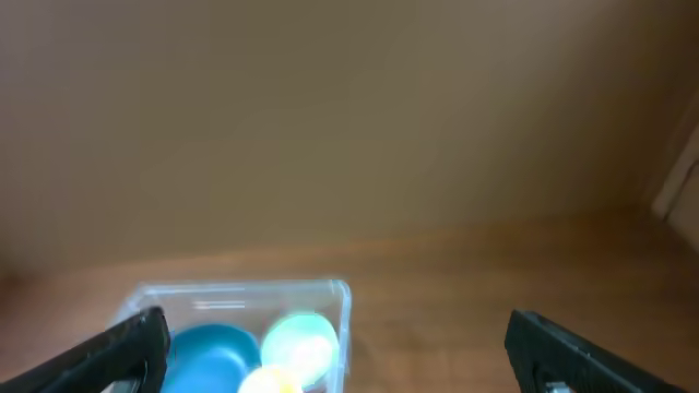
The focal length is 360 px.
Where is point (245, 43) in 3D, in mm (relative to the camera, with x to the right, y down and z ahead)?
(-162, -244, 565)

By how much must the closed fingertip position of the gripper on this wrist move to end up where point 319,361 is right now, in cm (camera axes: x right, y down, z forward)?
(-4.2, 22.8, 46.3)

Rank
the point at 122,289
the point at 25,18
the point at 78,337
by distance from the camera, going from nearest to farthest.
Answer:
the point at 25,18, the point at 78,337, the point at 122,289

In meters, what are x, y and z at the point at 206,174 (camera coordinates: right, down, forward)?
(-0.284, -0.043, 0.723)

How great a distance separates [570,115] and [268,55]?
544 mm

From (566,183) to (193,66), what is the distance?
0.75 meters

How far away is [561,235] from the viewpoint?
732mm

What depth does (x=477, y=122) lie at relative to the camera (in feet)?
2.13

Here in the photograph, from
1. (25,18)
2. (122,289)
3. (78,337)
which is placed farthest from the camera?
(122,289)

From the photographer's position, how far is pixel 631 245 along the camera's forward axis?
0.68 m

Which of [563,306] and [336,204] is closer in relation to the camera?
[563,306]

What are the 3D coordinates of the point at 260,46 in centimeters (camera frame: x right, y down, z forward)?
(-13.8, -24.0, 56.7)

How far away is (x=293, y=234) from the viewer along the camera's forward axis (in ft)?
2.69

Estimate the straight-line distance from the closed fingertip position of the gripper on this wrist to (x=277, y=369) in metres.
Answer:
0.43

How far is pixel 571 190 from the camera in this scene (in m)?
0.74

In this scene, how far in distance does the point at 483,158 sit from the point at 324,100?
32.9 centimetres

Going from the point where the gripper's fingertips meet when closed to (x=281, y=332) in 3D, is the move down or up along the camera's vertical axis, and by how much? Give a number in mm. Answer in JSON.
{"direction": "down", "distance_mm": 190}

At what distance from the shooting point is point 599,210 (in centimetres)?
76.7

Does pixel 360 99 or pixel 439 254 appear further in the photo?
pixel 439 254

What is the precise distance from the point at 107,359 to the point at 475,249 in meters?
0.75

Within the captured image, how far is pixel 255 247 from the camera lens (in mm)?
848

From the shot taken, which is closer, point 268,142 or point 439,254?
point 268,142

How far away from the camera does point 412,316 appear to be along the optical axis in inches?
25.18

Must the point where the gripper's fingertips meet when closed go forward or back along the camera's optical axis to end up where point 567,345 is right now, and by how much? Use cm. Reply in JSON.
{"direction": "back", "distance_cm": 2.3}

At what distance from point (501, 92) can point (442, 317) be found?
1.338 feet

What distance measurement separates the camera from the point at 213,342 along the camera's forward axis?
24.05 inches
